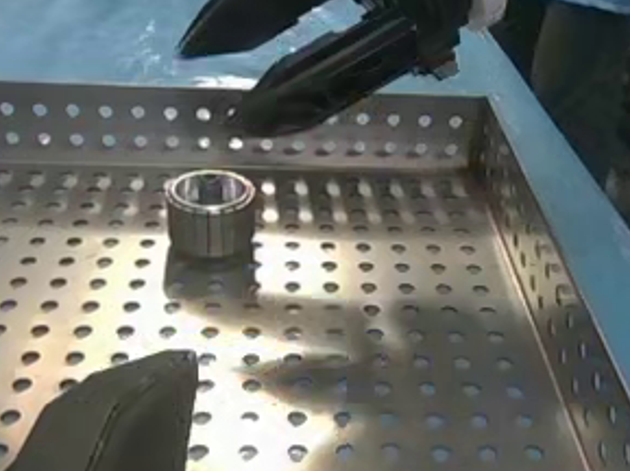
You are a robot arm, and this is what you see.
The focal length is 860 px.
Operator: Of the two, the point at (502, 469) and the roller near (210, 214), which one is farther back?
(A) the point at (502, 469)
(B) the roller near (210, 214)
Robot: B
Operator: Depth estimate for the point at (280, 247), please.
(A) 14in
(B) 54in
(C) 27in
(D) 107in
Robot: A
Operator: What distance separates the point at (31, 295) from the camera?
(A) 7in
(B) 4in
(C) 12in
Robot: C
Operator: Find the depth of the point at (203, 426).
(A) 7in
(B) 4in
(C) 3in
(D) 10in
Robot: D
